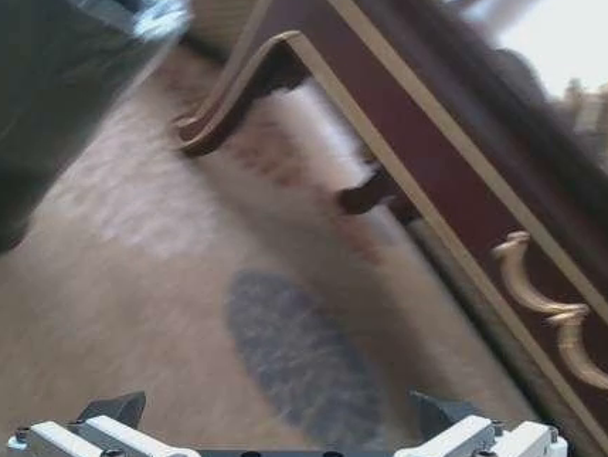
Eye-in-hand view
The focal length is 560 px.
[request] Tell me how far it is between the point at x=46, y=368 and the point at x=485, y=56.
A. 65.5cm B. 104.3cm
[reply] A. 65.5cm
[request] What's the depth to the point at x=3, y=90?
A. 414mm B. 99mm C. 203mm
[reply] A. 414mm
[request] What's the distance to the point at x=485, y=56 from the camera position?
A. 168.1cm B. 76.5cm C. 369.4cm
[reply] B. 76.5cm
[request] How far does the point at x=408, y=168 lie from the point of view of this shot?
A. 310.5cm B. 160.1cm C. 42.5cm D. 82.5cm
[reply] D. 82.5cm
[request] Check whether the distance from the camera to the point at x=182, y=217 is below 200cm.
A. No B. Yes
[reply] B. Yes
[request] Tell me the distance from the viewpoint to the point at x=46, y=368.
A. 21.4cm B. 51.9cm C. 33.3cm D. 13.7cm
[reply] B. 51.9cm
